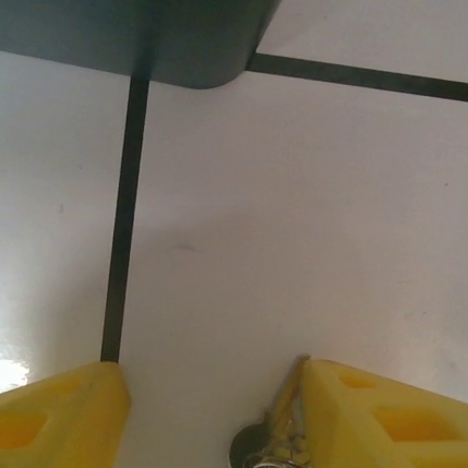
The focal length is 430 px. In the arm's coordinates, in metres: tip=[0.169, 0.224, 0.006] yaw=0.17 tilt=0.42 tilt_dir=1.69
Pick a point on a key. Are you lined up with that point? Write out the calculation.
Key: at (282, 418)
Going straight down, the gripper lands at: (208, 383)
Error right in the picture ≈ 0.016 m
Error up in the picture ≈ -0.009 m
Picture right, in the arm's axes = (cos(yaw), sin(yaw)) = (cos(0.17), sin(0.17)) = (0.986, 0.169)
Picture up, in the arm's axes = (-sin(yaw), cos(yaw)) = (-0.169, 0.986)
Move = error right × picture right + error up × picture up = 0.016 × (0.986, 0.169) + (-0.009) × (-0.169, 0.986) = (0.017, -0.006) m
New position = tip + move = (0.169, 0.224) + (0.017, -0.006) = (0.186, 0.218) m
Distance to move = √(0.017² + (-0.006)²) = 0.018 m
Lined up (within 0.02 m)? 0.018 < 0.02, so yes
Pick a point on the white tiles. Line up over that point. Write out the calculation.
White tiles: at (340, 232)
Going straight down, the gripper lands at: (208, 383)
Error right in the picture ≈ 0.029 m
Error up in the picture ≈ 0.032 m
Picture right, in the arm's axes = (cos(yaw), sin(yaw)) = (cos(0.17), sin(0.17)) = (0.986, 0.169)
Picture up, in the arm's axes = (-sin(yaw), cos(yaw)) = (-0.169, 0.986)
Move = error right × picture right + error up × picture up = 0.029 × (0.986, 0.169) + 0.032 × (-0.169, 0.986) = (0.023, 0.036) m
New position = tip + move = (0.169, 0.224) + (0.023, 0.036) = (0.192, 0.260) m
Distance to move = √(0.023² + 0.036²) = 0.043 m
Lined up before moving (within 0.02 m)? 0.043 ≥ 0.02, so no
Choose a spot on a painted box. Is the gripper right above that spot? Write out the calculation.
Painted box: at (123, 14)
Going straight down, the gripper lands at: (208, 383)
Error right in the picture ≈ -0.012 m
Error up in the picture ≈ 0.065 m
Picture right, in the arm's axes = (cos(yaw), sin(yaw)) = (cos(0.17), sin(0.17)) = (0.986, 0.169)
Picture up, in the arm's axes = (-sin(yaw), cos(yaw)) = (-0.169, 0.986)
Move = error right × picture right + error up × picture up = -0.012 × (0.986, 0.169) + 0.065 × (-0.169, 0.986) = (-0.023, 0.062) m
New position = tip + move = (0.169, 0.224) + (-0.023, 0.062) = (0.146, 0.286) m
Distance to move = √((-0.023)² + 0.062²) = 0.066 m
Lined up (within 0.02 m)? 0.066 ≥ 0.02, so no
